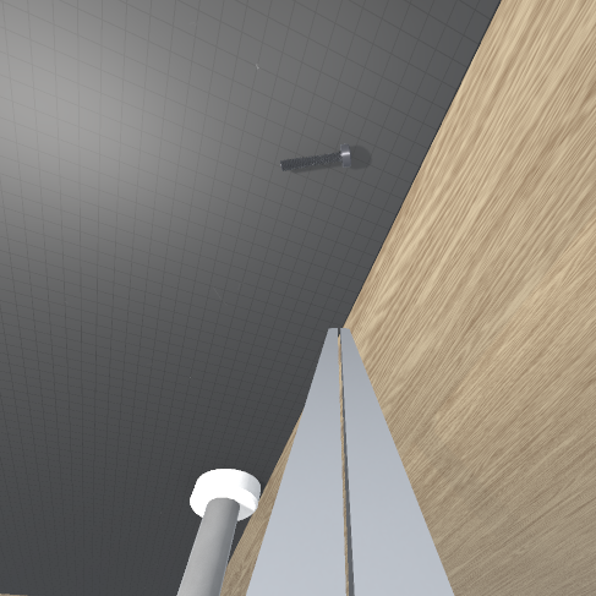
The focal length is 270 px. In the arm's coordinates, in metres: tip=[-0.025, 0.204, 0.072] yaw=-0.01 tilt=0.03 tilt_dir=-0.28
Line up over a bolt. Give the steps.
Bolt: at (320, 159)
Where the gripper would land: (331, 243)
Offset right in the image ≈ -0.008 m
Offset up in the image ≈ 0.065 m
Image right, in the arm's axes = (cos(yaw), sin(yaw)) = (cos(-0.01), sin(-0.01)) = (1.000, -0.010)
Image up, in the arm's axes = (-sin(yaw), cos(yaw)) = (0.010, 1.000)
Move = offset right × image right + offset up × image up = -0.008 × (1.000, -0.010) + 0.065 × (0.010, 1.000) = (-0.007, 0.065) m
New position = tip + move = (-0.025, 0.204) + (-0.007, 0.065) = (-0.032, 0.269) m
Distance to move = √((-0.007)² + 0.065²) = 0.065 m
Lined up before moving (within 0.02 m)? 0.065 ≥ 0.02, so no
